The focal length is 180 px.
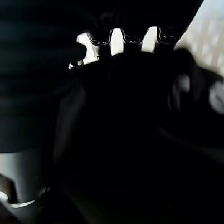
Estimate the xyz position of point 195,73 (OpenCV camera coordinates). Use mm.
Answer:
(63, -29, 132)

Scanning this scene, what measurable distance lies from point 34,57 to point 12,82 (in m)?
0.012

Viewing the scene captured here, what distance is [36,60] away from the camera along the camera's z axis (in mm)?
62

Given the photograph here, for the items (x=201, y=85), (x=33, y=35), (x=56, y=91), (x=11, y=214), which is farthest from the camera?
(x=201, y=85)

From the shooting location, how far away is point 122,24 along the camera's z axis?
78 mm

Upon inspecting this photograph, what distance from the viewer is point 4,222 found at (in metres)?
0.102

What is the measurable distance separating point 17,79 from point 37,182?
0.136ft

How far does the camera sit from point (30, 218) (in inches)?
3.81

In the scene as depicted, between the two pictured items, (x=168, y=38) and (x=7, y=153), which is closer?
(x=7, y=153)

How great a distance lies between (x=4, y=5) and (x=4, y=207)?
9.9 centimetres

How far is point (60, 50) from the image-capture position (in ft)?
0.222

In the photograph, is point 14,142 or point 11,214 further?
point 11,214

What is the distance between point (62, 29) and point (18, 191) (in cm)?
6.5

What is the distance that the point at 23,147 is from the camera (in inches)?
2.53

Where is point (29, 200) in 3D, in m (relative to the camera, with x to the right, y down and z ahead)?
(-0.038, 0.040, 0.079)

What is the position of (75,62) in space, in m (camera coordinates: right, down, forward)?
(-0.016, -0.021, 0.078)

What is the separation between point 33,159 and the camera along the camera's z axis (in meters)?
0.066

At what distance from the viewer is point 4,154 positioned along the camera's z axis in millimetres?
62

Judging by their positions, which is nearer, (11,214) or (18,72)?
(18,72)

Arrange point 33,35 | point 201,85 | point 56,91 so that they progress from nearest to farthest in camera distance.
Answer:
point 33,35
point 56,91
point 201,85

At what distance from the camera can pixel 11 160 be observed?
0.063 meters

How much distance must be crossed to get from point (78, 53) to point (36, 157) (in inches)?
1.77
